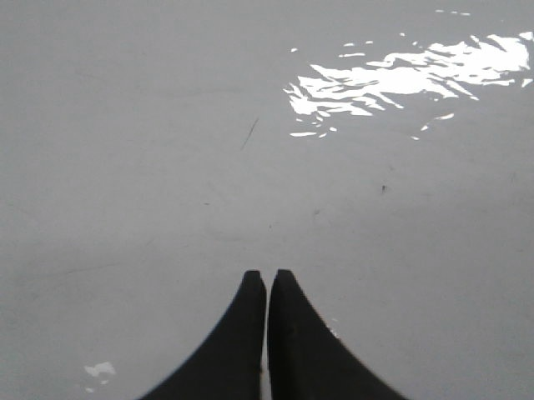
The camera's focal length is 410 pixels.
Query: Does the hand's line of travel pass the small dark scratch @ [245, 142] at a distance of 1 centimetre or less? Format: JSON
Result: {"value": false}
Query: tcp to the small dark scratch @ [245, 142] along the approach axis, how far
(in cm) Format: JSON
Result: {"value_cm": 9.1}
